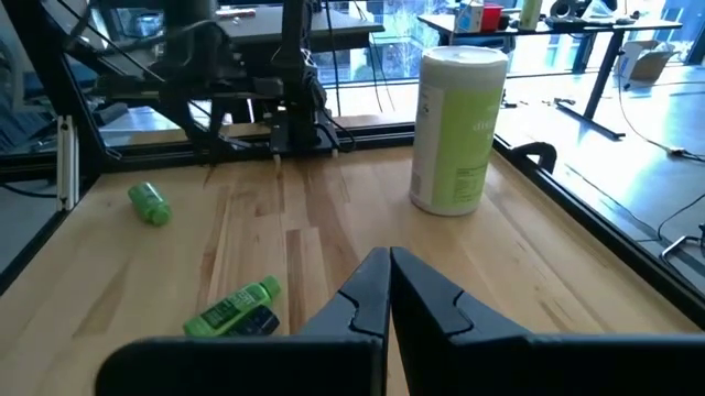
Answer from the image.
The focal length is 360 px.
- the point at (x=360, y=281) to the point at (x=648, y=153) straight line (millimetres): 3169
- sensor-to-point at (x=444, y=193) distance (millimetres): 488
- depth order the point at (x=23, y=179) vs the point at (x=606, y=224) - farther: point at (x=23, y=179)
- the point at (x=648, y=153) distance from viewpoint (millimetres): 2485
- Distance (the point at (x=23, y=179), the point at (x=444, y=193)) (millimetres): 693
